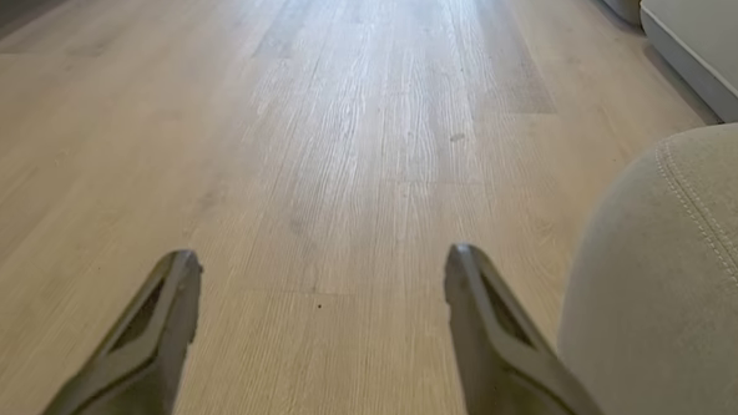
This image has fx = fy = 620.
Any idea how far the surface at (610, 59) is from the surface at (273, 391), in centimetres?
125.8
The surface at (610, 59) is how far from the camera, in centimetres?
157.4
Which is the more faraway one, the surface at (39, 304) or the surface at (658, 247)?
surface at (39, 304)
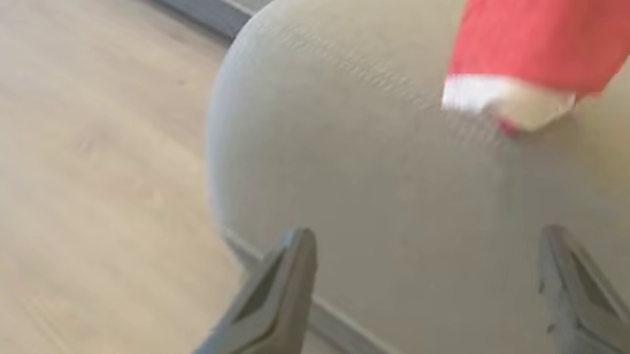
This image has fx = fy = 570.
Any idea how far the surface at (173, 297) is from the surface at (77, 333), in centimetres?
9.7
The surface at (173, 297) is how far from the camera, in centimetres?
68.1
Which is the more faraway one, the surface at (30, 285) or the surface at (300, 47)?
surface at (30, 285)
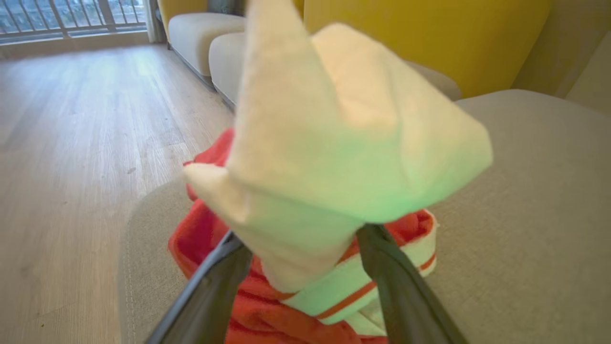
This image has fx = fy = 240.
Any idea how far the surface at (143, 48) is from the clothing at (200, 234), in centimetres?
322.0
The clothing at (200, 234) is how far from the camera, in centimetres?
15.6
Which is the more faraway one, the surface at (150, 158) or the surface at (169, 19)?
surface at (169, 19)
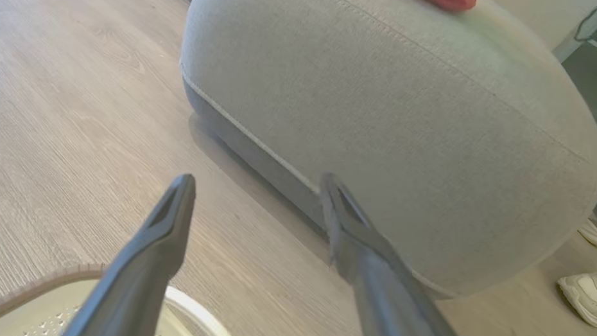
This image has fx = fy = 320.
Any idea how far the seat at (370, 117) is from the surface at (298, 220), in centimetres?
25.9
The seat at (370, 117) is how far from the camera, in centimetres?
37.5
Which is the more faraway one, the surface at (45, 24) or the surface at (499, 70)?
surface at (45, 24)
